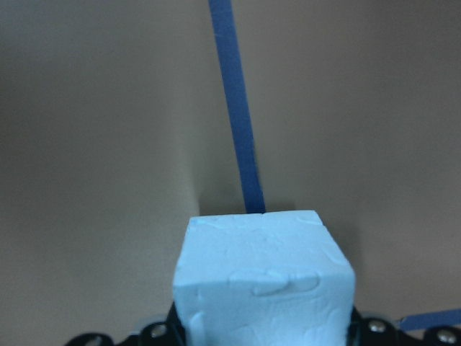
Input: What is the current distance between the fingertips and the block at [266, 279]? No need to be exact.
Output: about 5 cm
